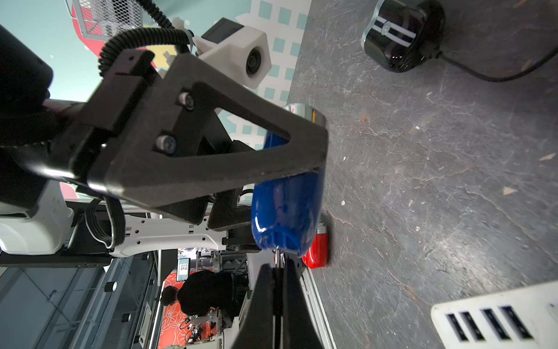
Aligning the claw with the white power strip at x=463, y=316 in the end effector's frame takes 11 cm right and 4 cm down.
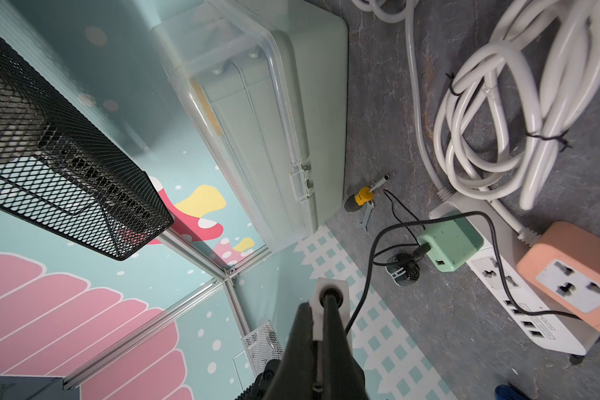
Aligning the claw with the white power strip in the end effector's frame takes 22 cm right and 11 cm down.
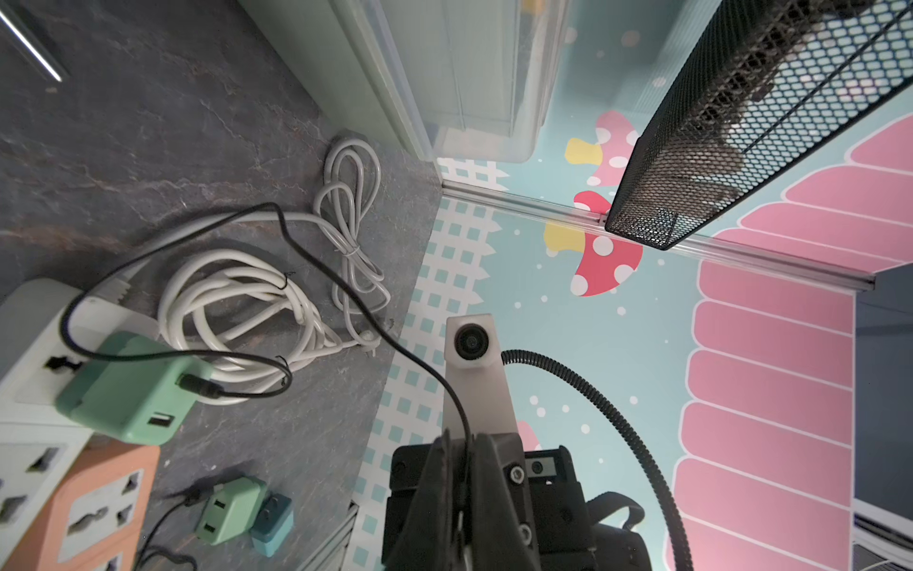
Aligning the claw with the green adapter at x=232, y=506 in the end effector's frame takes 21 cm left and 22 cm down.
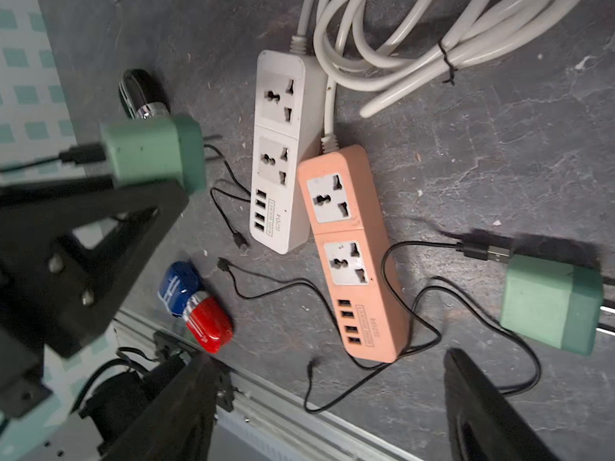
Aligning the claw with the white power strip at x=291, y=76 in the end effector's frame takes 3 cm left and 5 cm up.
